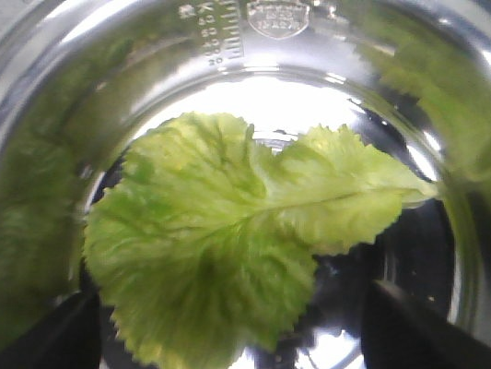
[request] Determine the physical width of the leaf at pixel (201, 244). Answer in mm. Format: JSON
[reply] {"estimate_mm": 143}
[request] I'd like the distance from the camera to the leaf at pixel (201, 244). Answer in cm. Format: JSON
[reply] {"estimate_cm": 22.7}
